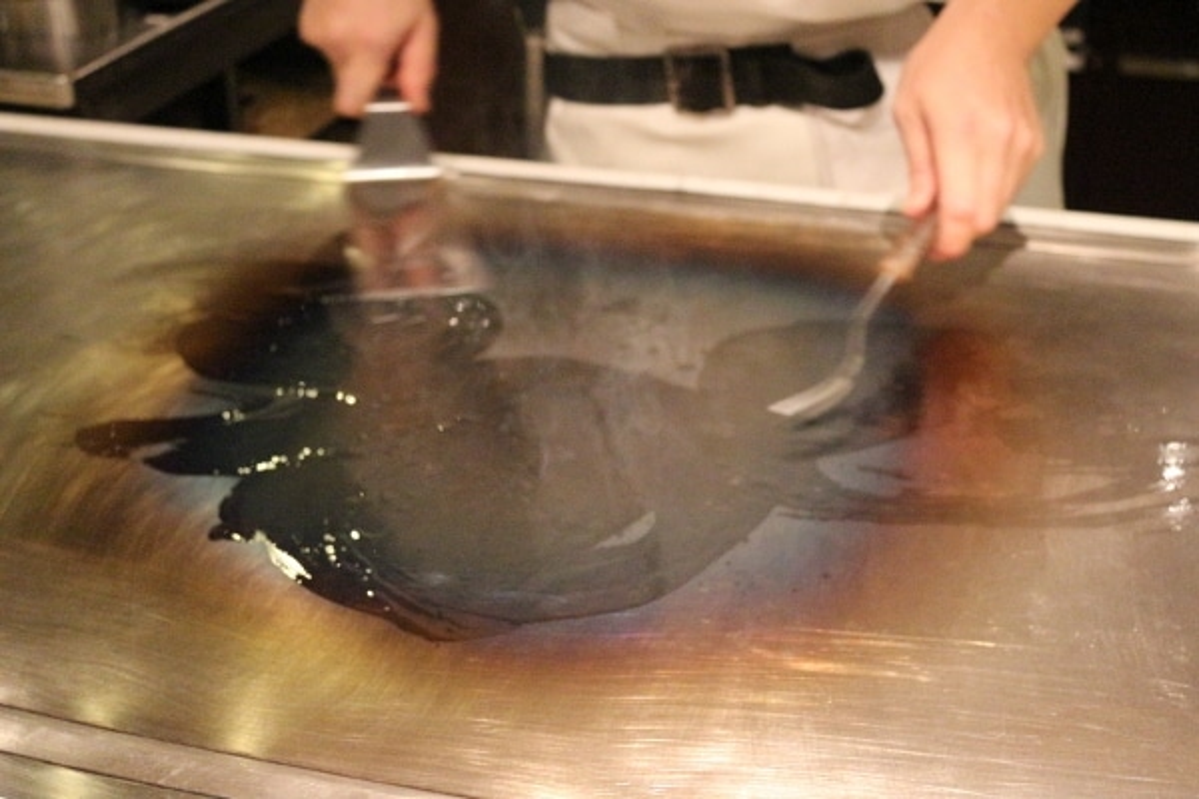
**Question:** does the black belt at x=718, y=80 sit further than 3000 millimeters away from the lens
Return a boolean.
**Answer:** False

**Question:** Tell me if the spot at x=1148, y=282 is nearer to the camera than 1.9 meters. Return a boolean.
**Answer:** True

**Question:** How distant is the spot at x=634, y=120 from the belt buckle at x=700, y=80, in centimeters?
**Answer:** 7 centimeters

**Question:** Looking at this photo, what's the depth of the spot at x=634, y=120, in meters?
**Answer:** 1.60 meters

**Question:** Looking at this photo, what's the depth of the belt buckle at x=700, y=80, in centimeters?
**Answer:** 156 centimeters

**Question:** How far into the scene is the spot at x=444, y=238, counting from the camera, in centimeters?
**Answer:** 147 centimeters

